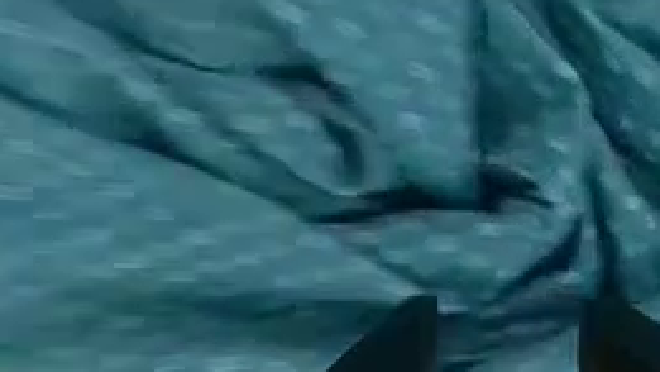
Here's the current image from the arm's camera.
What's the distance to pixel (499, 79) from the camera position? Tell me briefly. About 7.2 in from the camera.
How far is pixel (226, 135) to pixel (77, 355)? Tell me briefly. Roughly 2.2 in.
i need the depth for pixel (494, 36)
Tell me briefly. Maybe 7.2 in.
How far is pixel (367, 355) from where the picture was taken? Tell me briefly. The depth is 3.3 in.
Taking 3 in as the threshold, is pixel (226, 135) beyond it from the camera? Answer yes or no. Yes.
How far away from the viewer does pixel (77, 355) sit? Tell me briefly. Its depth is about 7.1 in.
